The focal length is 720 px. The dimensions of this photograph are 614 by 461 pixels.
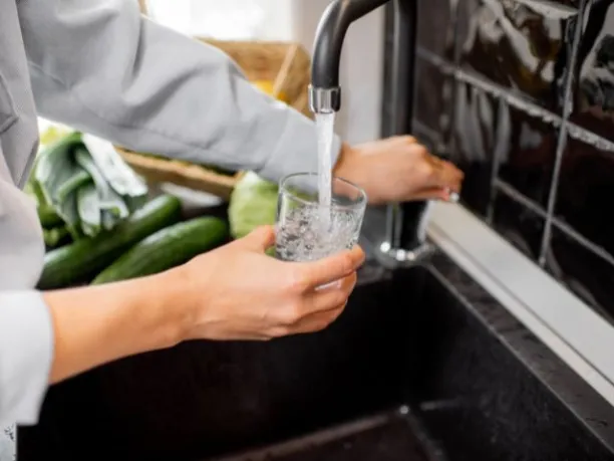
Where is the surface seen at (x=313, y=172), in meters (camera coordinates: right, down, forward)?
(0.01, -0.06, 0.73)

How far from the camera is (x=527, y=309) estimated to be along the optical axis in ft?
2.46

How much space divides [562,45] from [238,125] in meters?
0.33

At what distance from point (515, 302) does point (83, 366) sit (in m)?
0.46

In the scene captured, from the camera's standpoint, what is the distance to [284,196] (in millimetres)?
637

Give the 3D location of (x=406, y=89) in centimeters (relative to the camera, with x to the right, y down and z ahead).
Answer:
(11, -15, 77)

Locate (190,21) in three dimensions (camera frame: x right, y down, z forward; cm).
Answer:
(-17, -30, 105)

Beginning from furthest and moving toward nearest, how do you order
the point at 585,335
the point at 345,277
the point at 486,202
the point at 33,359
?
the point at 486,202 > the point at 585,335 > the point at 345,277 > the point at 33,359

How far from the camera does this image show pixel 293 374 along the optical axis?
0.86m

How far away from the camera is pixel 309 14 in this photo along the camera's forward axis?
1031 mm

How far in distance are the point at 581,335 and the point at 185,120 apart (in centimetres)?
44

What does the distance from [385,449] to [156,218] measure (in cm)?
39

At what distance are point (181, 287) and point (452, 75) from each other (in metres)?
0.54

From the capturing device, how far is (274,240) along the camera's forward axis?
1.97 ft

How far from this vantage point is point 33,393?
0.45 metres

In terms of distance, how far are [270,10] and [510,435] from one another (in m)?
0.68

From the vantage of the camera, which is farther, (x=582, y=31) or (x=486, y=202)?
(x=486, y=202)

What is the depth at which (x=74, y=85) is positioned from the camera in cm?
68

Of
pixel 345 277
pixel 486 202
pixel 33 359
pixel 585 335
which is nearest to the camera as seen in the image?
pixel 33 359

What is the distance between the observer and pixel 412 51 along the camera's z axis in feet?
2.47

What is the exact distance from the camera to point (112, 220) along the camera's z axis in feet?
2.64

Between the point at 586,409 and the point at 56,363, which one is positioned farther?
the point at 586,409
